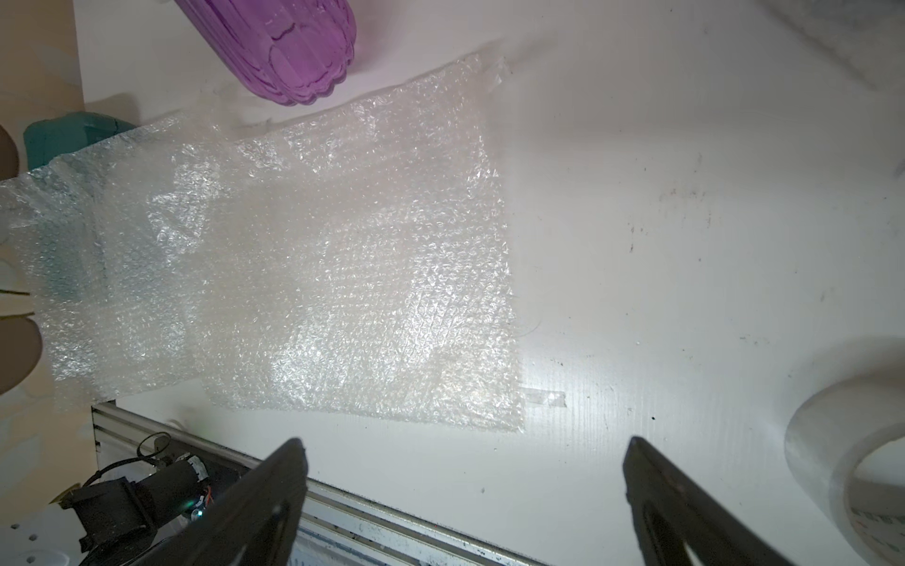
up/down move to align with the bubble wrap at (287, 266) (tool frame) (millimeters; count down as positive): 58
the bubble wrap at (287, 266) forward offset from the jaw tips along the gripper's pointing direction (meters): 0.26
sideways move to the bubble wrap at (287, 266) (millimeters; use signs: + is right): -190
